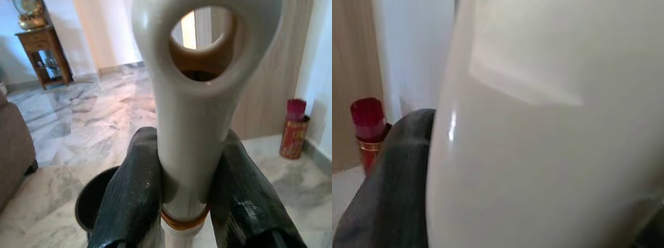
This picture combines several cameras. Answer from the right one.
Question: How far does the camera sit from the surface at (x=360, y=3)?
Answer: ~99.3 cm

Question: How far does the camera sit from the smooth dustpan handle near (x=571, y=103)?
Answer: ~7.1 cm

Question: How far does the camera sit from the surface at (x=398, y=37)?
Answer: ~92.4 cm

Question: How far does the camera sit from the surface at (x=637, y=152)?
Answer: ~7.2 cm

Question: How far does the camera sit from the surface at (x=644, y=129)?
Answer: ~7.1 cm

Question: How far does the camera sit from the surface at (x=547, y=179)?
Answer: ~7.5 cm

